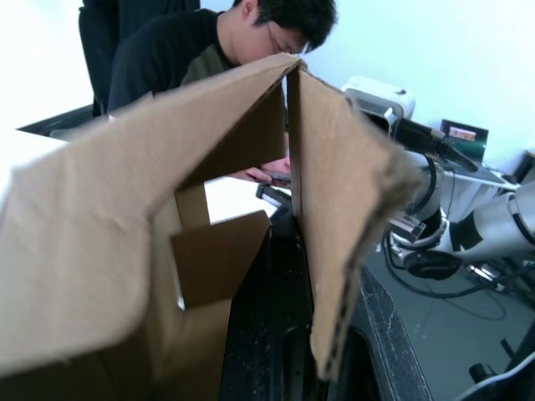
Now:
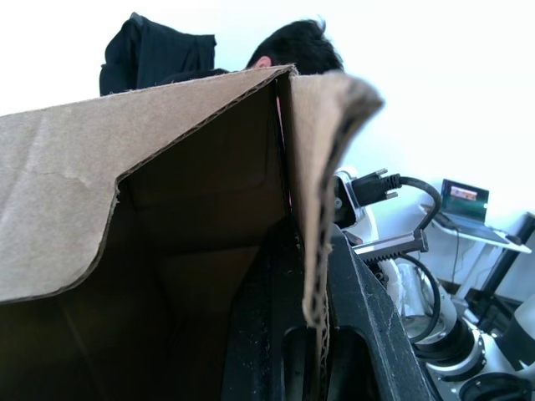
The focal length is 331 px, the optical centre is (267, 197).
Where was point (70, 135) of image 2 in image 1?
moved
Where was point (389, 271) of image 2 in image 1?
hidden
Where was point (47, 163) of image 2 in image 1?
moved
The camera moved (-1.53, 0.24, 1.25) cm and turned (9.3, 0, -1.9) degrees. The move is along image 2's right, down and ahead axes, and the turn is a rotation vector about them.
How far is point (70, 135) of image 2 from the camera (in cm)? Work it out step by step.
In image 1: it moved, so can't triangulate
Estimated depth ≈ 6.5 cm
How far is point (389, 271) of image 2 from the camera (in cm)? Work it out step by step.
In image 1: hidden, so can't triangulate
Estimated depth ≈ 29.5 cm
